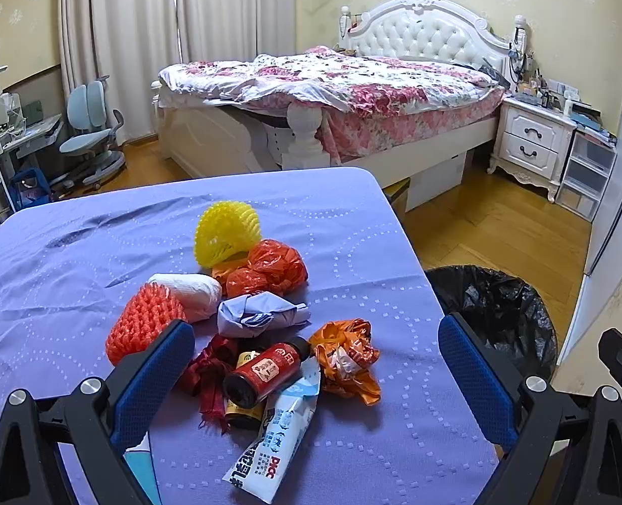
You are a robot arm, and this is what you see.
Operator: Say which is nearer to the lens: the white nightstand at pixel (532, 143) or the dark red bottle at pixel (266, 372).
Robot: dark red bottle
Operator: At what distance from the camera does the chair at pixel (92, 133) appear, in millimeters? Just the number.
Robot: 1835
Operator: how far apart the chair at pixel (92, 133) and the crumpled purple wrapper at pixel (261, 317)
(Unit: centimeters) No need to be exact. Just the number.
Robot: 252
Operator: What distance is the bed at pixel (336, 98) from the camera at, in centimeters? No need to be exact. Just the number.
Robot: 73
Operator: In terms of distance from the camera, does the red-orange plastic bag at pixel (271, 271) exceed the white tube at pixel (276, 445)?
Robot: Yes
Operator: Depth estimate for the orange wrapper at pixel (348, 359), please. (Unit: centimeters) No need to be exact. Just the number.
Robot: 18
